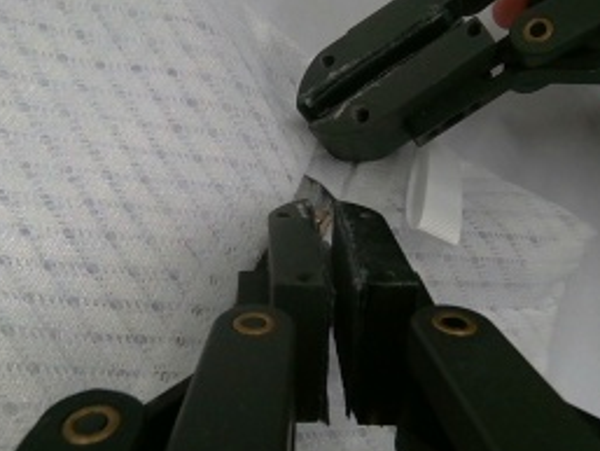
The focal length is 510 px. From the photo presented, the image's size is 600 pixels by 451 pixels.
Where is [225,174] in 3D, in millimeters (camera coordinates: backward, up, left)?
(-113, 11, 17)

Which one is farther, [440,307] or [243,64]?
[243,64]

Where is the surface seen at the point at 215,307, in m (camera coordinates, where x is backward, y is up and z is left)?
(-0.102, -0.017, 0.017)

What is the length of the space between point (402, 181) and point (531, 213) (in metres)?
0.038

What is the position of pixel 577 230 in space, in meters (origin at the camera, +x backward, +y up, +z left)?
(-0.147, -0.001, -0.078)

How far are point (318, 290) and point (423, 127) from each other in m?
0.052

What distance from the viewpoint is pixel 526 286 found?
139 mm

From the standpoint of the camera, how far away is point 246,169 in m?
0.116

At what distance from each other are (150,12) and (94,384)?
0.275ft

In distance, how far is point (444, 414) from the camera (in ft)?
0.199

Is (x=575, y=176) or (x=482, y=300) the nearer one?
(x=482, y=300)

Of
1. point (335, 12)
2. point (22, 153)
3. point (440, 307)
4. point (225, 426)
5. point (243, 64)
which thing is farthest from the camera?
point (335, 12)

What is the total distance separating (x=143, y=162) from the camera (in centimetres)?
10.5

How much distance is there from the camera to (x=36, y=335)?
0.280 feet

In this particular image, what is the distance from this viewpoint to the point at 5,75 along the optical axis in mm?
98

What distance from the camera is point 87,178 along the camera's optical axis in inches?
3.90

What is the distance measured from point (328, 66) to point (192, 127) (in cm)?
3.3

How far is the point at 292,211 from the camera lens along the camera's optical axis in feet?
0.324

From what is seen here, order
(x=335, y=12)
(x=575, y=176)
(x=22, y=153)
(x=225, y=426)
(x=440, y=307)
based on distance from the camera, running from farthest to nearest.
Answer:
(x=575, y=176) → (x=335, y=12) → (x=22, y=153) → (x=440, y=307) → (x=225, y=426)

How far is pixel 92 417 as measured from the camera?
0.057 metres

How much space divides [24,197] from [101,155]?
0.057 feet

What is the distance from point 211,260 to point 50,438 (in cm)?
5.5

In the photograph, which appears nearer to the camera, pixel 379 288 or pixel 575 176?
pixel 379 288
